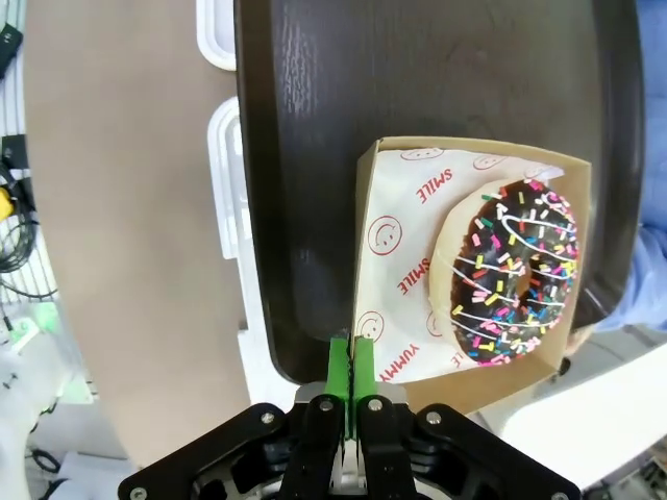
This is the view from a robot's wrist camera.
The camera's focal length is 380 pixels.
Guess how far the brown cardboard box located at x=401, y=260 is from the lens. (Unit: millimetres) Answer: approximately 172 millimetres
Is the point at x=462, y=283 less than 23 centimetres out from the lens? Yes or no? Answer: yes
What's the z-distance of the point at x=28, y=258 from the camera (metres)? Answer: approximately 0.531 metres
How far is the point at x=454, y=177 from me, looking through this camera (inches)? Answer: approximately 6.5 inches
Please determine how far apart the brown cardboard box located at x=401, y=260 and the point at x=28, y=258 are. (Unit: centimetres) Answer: approximately 69.2 centimetres
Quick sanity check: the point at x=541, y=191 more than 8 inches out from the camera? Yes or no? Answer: no
